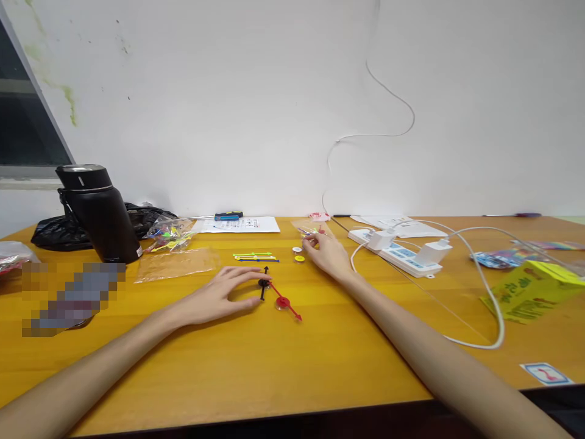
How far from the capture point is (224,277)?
0.332m

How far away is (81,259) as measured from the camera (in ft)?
1.191

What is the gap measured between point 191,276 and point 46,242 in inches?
15.37

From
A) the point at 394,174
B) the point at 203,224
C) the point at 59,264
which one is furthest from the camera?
the point at 394,174

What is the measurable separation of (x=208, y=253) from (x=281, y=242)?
0.207m

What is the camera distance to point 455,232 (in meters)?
0.481

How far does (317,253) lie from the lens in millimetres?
439

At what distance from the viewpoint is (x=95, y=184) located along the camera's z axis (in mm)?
273

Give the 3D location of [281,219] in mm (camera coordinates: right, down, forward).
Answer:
(-43, 0, 698)

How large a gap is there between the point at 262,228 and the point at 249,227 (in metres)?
0.044

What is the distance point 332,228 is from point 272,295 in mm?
405

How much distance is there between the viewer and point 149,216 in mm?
470

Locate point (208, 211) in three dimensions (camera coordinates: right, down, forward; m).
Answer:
(-0.307, -0.040, 0.654)

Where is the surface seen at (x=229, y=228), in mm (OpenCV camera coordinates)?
(-202, 39, 589)

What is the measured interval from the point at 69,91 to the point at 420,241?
108.3 cm

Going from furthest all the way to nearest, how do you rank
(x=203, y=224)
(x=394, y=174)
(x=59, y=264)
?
(x=394, y=174), (x=203, y=224), (x=59, y=264)

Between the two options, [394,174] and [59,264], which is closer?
[59,264]

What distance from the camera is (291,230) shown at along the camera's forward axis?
62.6cm

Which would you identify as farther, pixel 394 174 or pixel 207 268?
pixel 394 174

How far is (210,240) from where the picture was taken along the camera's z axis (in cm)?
50.6

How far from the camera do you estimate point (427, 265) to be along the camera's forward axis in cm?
51.4

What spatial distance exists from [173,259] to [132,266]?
0.085 metres
